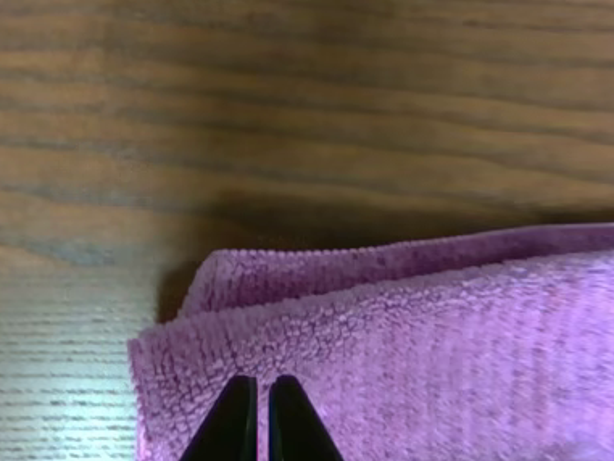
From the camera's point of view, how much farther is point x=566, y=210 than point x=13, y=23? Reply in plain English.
Roughly 4.1 cm farther from the camera.
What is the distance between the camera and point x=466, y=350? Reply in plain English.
Roughly 17.5 cm.
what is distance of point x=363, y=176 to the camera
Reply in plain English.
About 18.0 cm from the camera.
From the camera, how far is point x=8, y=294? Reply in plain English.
The camera is 16.0 cm from point x=8, y=294.
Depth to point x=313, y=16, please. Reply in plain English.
Approximately 17.3 cm.
